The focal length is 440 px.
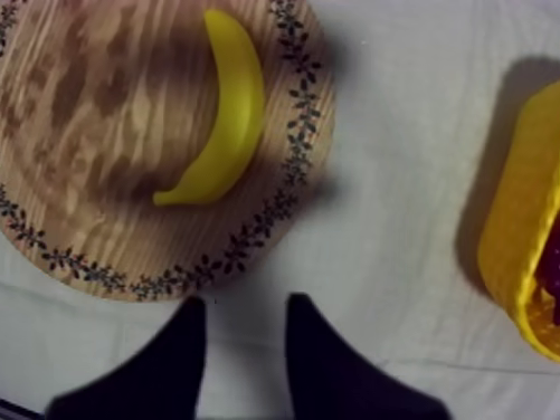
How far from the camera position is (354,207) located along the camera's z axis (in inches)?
13.04

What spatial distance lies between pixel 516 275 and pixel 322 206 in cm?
15.3

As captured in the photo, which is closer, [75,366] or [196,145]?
[196,145]

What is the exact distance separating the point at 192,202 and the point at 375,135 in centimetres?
14.5

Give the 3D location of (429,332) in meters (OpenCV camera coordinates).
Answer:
(0.132, 0.107, 0.354)

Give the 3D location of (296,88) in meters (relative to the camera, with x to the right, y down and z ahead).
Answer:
(0.012, -0.086, 0.301)

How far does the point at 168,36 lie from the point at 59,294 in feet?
0.75

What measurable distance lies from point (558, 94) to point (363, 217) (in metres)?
0.18

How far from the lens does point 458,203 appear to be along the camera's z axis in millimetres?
336

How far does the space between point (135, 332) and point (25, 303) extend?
0.11 m

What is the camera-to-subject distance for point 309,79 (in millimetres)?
300

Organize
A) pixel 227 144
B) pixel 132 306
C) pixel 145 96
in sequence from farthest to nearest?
pixel 132 306
pixel 145 96
pixel 227 144

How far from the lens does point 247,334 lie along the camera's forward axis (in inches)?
13.51

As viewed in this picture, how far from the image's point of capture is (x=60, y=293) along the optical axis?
1.083 feet

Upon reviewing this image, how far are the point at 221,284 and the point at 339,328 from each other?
0.10 meters

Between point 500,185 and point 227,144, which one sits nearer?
point 227,144

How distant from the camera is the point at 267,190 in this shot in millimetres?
313

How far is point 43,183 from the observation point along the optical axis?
1.024ft

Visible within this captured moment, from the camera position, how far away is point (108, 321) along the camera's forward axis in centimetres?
33.6

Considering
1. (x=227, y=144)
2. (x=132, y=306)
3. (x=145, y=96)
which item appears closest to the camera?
(x=227, y=144)

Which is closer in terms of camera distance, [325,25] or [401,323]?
[325,25]

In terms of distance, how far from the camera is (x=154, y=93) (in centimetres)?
30.6

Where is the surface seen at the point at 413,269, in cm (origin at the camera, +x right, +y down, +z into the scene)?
(10.9, 4.9, 34.3)
